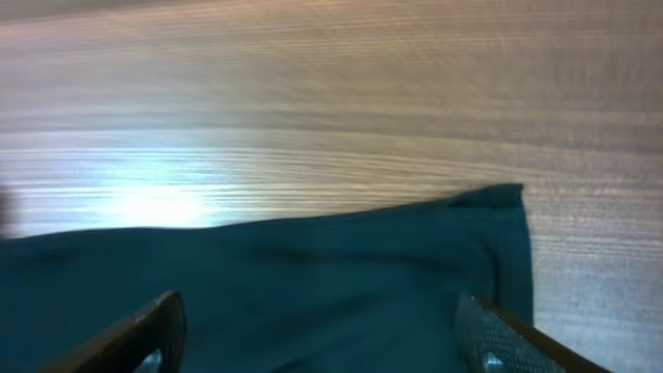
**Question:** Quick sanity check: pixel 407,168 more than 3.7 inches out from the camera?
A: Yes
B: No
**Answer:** A

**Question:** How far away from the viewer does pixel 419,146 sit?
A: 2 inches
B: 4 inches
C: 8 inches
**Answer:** C

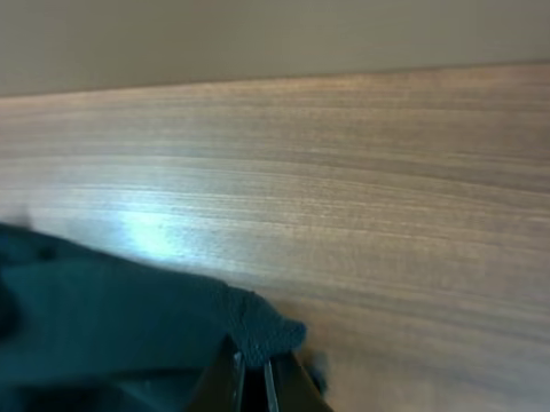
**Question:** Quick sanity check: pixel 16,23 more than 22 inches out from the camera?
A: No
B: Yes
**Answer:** A

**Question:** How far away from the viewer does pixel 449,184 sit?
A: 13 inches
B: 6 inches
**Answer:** A

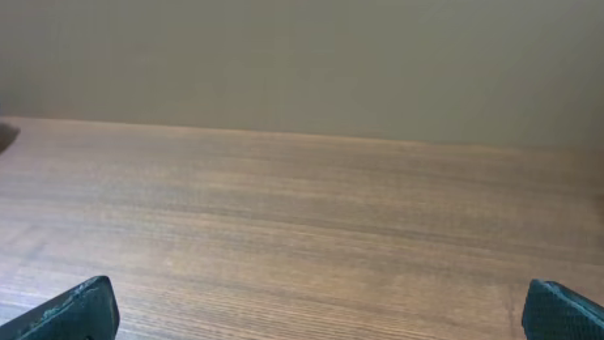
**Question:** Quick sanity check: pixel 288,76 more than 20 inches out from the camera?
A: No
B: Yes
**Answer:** B

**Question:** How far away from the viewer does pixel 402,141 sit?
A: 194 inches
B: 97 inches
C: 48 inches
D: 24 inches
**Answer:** D

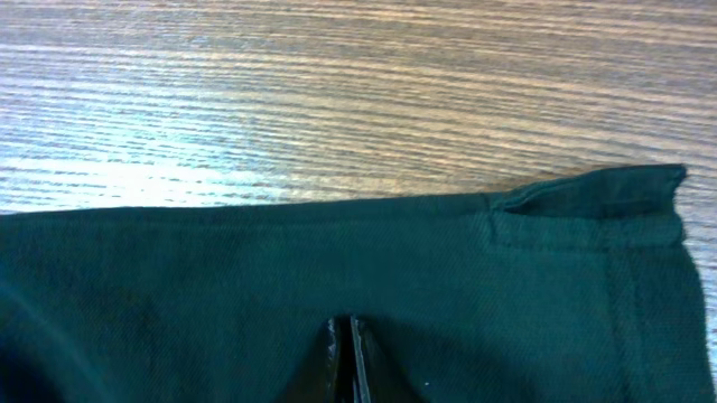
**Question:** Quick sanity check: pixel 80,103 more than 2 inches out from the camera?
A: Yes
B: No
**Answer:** A

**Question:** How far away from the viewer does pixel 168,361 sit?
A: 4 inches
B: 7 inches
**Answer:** A

